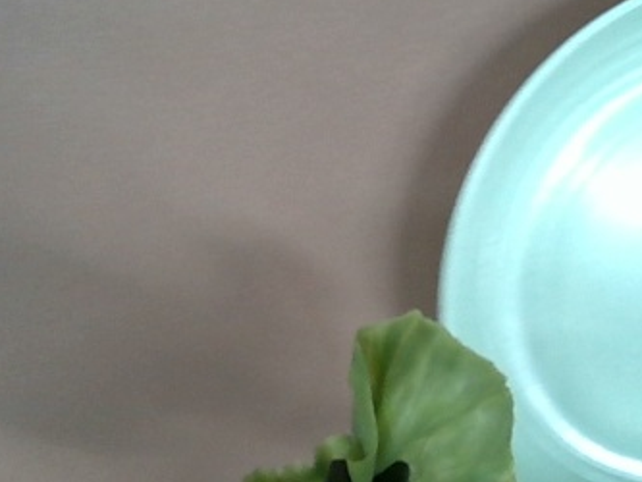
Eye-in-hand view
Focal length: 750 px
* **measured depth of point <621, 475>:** 0.246 m
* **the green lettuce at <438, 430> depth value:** 0.163 m
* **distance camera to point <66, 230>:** 0.242 m
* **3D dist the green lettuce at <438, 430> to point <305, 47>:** 0.126 m
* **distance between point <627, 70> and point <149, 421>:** 0.190 m
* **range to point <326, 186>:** 0.239 m
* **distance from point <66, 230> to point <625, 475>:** 0.201 m
